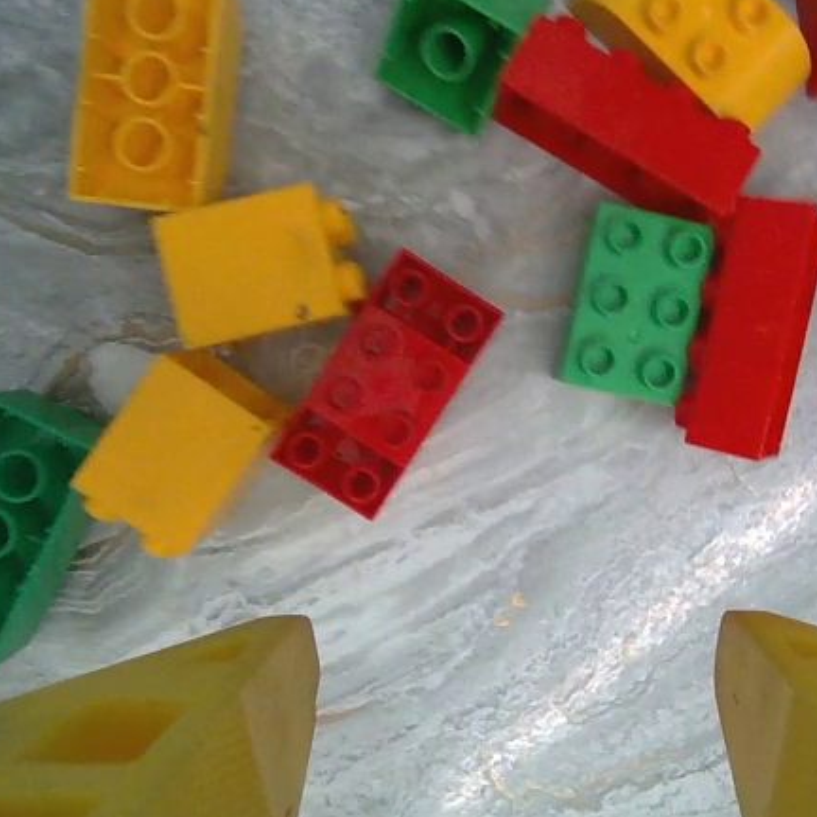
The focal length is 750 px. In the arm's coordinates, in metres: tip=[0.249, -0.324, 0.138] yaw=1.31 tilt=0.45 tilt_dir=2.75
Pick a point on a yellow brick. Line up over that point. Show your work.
Yellow brick: at (163, 12)
Where the gripper would land: (486, 502)
Offset right in the picture: about -0.080 m
Offset up in the picture: about 0.125 m
Picture right, in the arm's axes = (cos(yaw), sin(yaw)) = (cos(1.31), sin(1.31)) = (0.258, 0.966)
Picture up, in the arm's axes = (-sin(yaw), cos(yaw)) = (-0.966, 0.258)
Move = offset right * picture right + offset up * picture up = -0.080 * (0.258, 0.966) + 0.125 * (-0.966, 0.258) = (-0.141, -0.045) m
Goal = tip + move = (0.249, -0.324) + (-0.141, -0.045) = (0.108, -0.369) m
Distance to move = sqrt((-0.141)^2 + (-0.045)^2) = 0.148 m
Lined up before the move (within 0.02 m)? 0.148 >= 0.02, so no
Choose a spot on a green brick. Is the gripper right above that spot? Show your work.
Green brick: at (466, 8)
Where the gripper would land: (486, 502)
Offset right in the picture: about -0.005 m
Offset up in the picture: about 0.129 m
Picture right, in the arm's axes = (cos(yaw), sin(yaw)) = (cos(1.31), sin(1.31)) = (0.258, 0.966)
Picture up, in the arm's axes = (-sin(yaw), cos(yaw)) = (-0.966, 0.258)
Move = offset right * picture right + offset up * picture up = -0.005 * (0.258, 0.966) + 0.129 * (-0.966, 0.258) = (-0.126, 0.028) m
Goal = tip + move = (0.249, -0.324) + (-0.126, 0.028) = (0.123, -0.296) m
Distance to move = sqrt((-0.126)^2 + 0.028^2) = 0.129 m
Lined up (within 0.02 m)? 0.129 >= 0.02, so no
